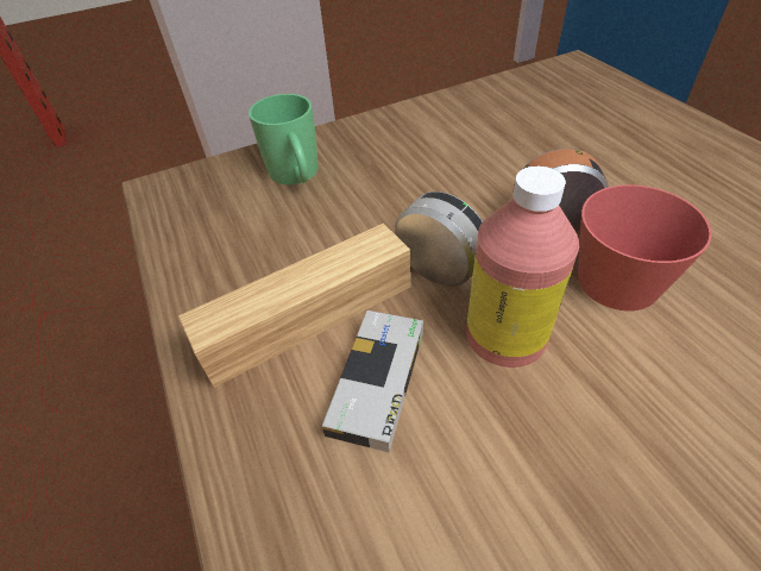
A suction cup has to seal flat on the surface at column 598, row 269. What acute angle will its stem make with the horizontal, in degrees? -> Approx. 11°
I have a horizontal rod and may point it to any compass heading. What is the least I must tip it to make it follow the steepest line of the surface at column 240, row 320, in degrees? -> Approx. 0°
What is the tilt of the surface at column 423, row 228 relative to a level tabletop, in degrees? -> Approx. 90°
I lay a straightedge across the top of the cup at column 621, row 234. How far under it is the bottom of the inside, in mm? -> Approx. 71 mm
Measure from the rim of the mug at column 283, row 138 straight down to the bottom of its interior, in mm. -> Approx. 74 mm
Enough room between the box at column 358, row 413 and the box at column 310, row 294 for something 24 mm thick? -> No
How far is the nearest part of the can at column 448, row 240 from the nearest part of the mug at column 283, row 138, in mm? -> Approx. 137 mm
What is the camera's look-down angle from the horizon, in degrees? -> Approx. 47°
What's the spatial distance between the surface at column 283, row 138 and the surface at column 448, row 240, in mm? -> Approx. 241 mm
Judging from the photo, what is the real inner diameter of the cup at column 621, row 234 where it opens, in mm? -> Approx. 95 mm
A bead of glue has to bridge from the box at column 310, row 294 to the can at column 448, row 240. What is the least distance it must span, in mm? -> Approx. 4 mm
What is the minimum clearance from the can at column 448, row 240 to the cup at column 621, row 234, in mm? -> Approx. 77 mm
